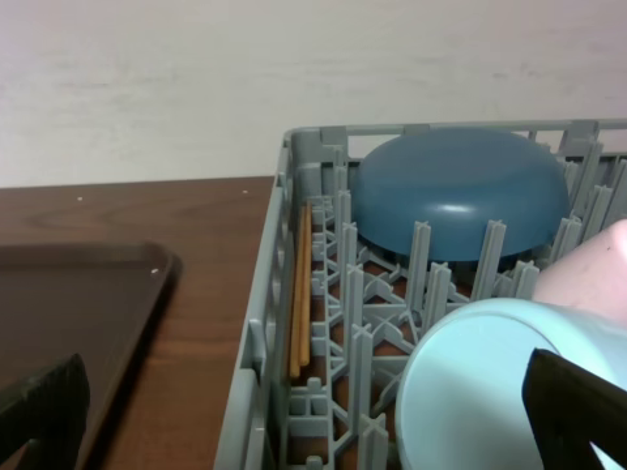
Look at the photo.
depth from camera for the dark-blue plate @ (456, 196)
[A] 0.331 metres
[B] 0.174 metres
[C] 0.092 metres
A

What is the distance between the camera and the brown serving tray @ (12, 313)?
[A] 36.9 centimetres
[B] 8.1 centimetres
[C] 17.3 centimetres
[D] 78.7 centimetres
A

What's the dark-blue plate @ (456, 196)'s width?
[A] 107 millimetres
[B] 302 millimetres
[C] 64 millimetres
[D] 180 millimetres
D

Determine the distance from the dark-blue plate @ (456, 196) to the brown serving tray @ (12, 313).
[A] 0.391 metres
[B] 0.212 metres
A

